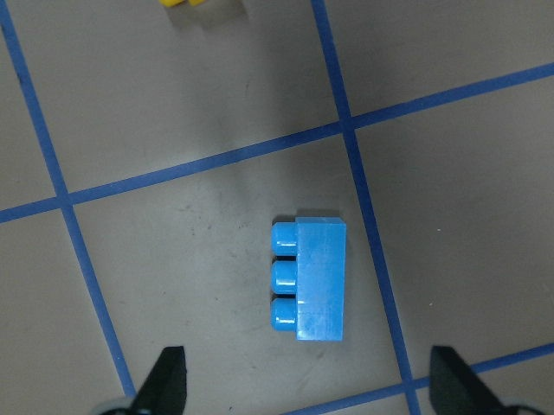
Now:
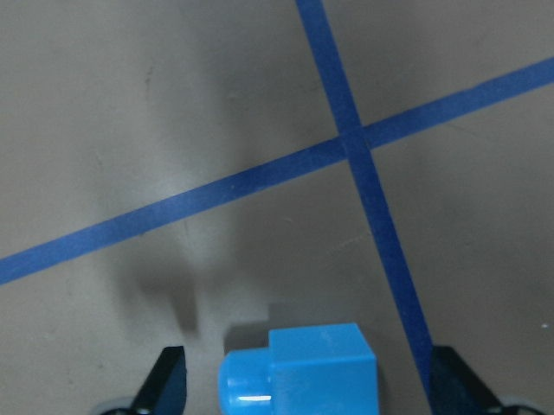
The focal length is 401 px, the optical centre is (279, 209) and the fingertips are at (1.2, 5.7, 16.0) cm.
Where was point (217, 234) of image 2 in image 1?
[275, 165]
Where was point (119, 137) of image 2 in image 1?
[230, 112]
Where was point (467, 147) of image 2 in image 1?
[403, 132]
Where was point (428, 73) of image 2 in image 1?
[387, 92]
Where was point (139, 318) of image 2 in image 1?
[232, 205]
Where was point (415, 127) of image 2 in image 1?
[378, 119]
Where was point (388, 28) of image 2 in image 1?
[368, 68]
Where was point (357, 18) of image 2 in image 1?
[353, 62]
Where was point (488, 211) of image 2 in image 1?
[412, 166]
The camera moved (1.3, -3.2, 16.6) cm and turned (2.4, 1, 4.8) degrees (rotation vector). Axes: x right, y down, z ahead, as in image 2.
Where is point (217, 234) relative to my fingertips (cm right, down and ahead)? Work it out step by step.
Match in image 1: (275, 165)
Lens distortion: small
Without the rotation = (275, 165) rotated by (-2.4, -1, -4.8) degrees = (265, 183)
Disparity in y = 183 - 234 = -51 px
Pixels from centre = 183 - 209 = -26 px
Depth = (focal length * move down - pixels from centre * move ahead) / disparity = (401 * (-3.2) - (-26) * 16.6) / (-51) = (-1283.2 - (-431.6)) / (-51) = -851.6 / (-51) = 16.7 cm
Right of the camera = (x - centre x) * depth / focal length = (217 - 279) * 16.7 / 401 = -2.6 cm
Down from the camera = (y - centre y) * depth / focal length = (234 - 209) * 16.7 / 401 = 1.0 cm
From the fingertips = (right, down, depth) - fingertips = (-2.6, 1.0, 16.7) - (1.2, 5.7, 16.0) = (-3.8, -4.7, 0.7) cm
If I closed now, would that point be between the fingertips? no
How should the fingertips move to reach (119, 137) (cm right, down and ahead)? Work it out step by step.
Match in image 1: (230, 112)
Lens distortion: small
Without the rotation = (230, 112) rotated by (-2.4, -1, -4.8) degrees = (216, 134)
Disparity in x = 216 - 119 = 97 px
Pixels from centre = 216 - 279 = -63 px
Depth = (focal length * move right - pixels from centre * move ahead) / disparity = (401 * 1.3 - (-63) * 16.6) / 97 = (521.3 - (-1045.8)) / 97 = 1567.1 / 97 = 16.2 cm
Right of the camera = (x - centre x) * depth / focal length = (119 - 279) * 16.2 / 401 = -6.5 cm
Down from the camera = (y - centre y) * depth / focal length = (137 - 209) * 16.2 / 401 = -2.9 cm
From the fingertips = (right, down, depth) - fingertips = (-6.5, -2.9, 16.2) - (1.2, 5.7, 16.0) = (-7.7, -8.6, 0.2) cm
If I closed now, would that point be between the fingertips? no
